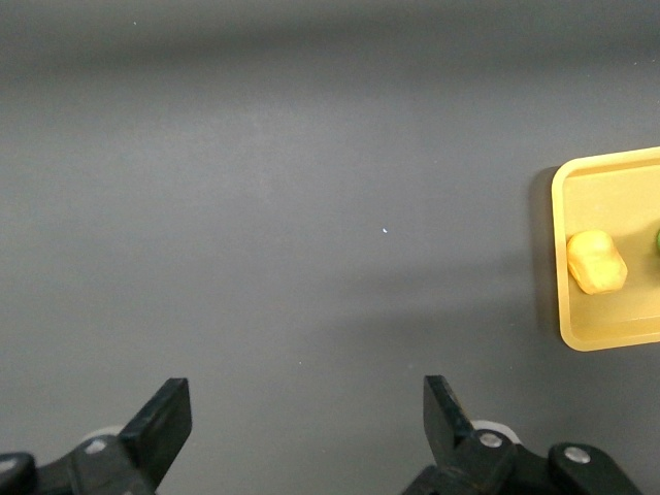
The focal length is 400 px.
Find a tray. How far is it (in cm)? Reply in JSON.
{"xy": [608, 193], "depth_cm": 54.5}
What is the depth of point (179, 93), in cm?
53.1
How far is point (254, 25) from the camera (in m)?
0.519
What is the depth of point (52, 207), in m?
0.554
